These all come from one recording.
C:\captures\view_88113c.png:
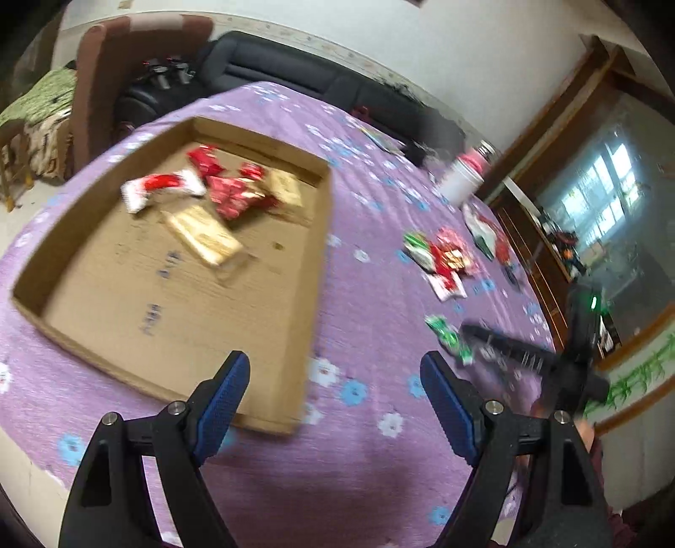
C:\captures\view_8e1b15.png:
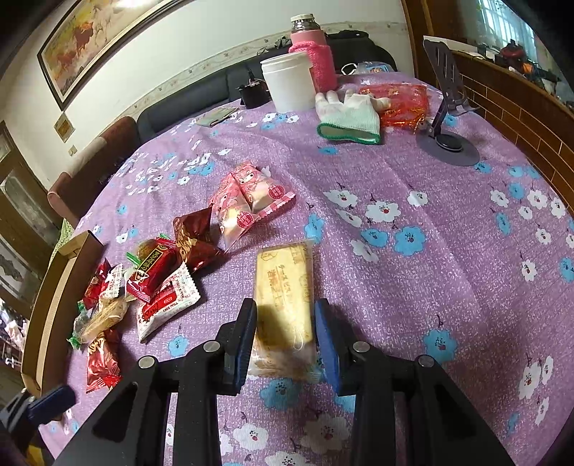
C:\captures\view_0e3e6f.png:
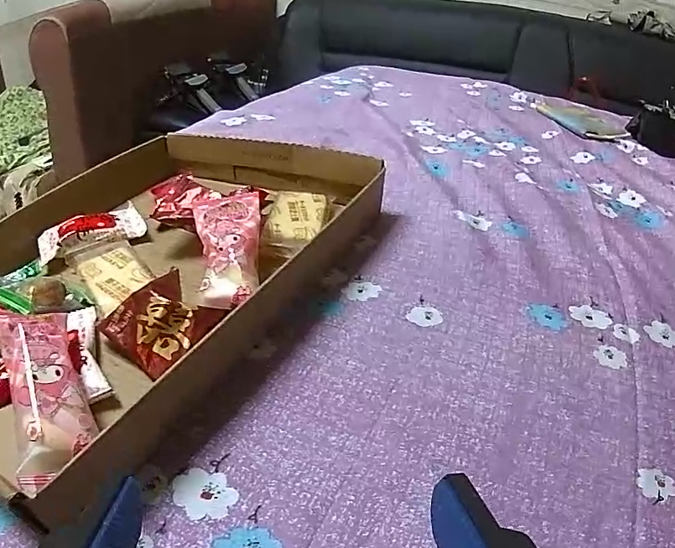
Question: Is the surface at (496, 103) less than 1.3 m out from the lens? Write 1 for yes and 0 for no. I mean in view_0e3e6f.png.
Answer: 1

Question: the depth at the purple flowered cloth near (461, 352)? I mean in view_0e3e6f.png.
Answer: 0.250 m.

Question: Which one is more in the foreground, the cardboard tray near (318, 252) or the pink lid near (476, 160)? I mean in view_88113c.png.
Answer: The cardboard tray.

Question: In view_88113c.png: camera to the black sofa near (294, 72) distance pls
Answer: 1.114 m.

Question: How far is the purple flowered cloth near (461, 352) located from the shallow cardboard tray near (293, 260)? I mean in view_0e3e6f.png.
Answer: 0.095 m.

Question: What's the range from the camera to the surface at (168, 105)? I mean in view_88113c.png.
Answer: 0.806 m.

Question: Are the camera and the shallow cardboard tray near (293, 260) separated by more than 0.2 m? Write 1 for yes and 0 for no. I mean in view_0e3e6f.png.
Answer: 1

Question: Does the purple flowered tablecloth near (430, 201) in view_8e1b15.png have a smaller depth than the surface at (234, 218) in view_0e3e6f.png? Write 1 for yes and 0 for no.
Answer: 1

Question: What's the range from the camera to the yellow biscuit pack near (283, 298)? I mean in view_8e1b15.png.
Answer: 0.130 m.

